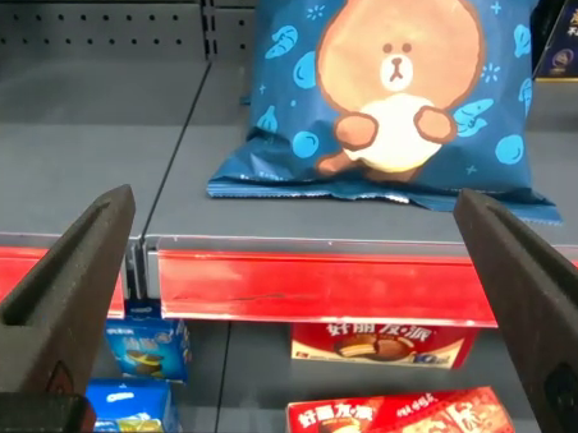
Depth of the spot at (37, 72) from the viewer? 16 inches.
Which of the spot at (521, 238) or the spot at (297, 290) is the shorter distance from the camera? The spot at (521, 238).
What's the depth to the spot at (501, 124)? 9 inches.
Which has the larger depth value, the spot at (304, 367) or the spot at (53, 351)? The spot at (304, 367).
How distant is the spot at (304, 367) from the spot at (53, 351)? 22 inches.
What's the distance to the spot at (558, 385) from the camera position? 3 inches.
